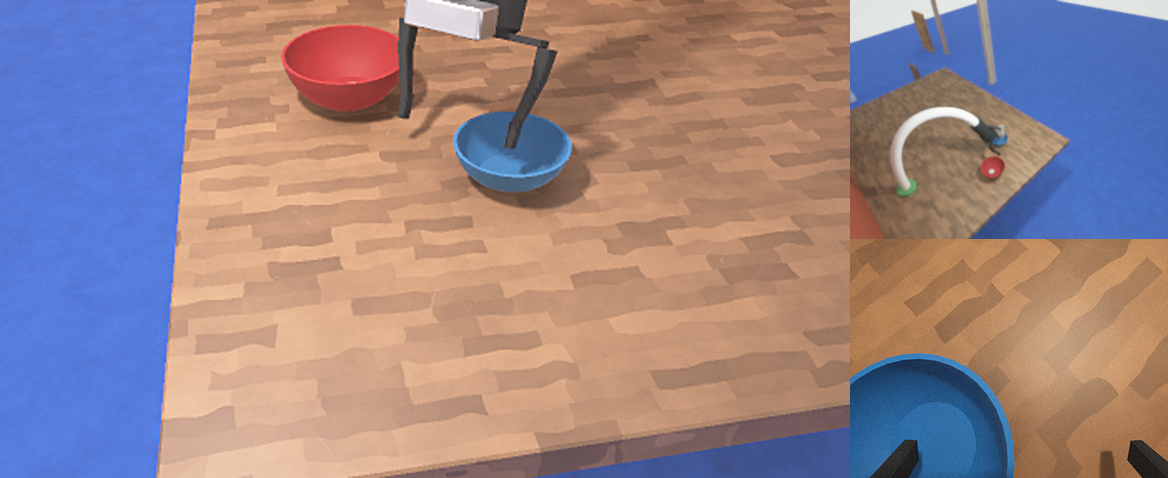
Query: the depth at pixel <973, 334>, in centimetres? Just the number.
Result: 13.8
Query: Could you figure out which of pixel <1094, 453> and pixel <877, 349> is farther away?
Result: pixel <877, 349>
Query: What's the depth of the bowl at <928, 417> in this frame, in centimetres? Just the number.
Result: 12.2
